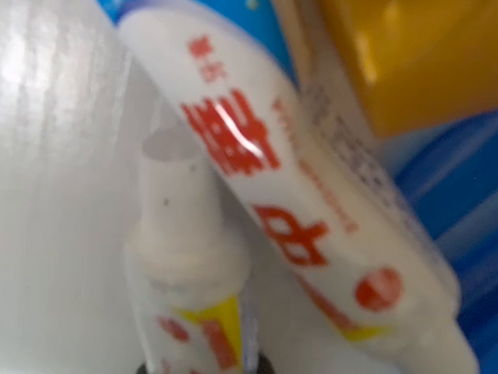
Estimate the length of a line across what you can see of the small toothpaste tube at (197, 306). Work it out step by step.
Actual size ≈ 1.8 cm
Endpoints: (135, 319), (248, 297)
Size in the image = √((248 − 135)² + (319 − 297)²) = 115 px
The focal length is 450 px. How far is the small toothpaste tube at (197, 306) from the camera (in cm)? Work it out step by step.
Distance from the camera = focal length × actual size ÷ size in the image = 450 × 1.8 ÷ 115 = 7.0 cm
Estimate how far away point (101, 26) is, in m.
0.067
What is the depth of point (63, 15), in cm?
6.6
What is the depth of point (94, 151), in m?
0.076
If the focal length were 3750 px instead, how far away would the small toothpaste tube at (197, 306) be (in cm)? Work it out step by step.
Distance from the camera = focal length × actual size ÷ size in the image = 3750 × 1.8 ÷ 115 = 58.7 cm
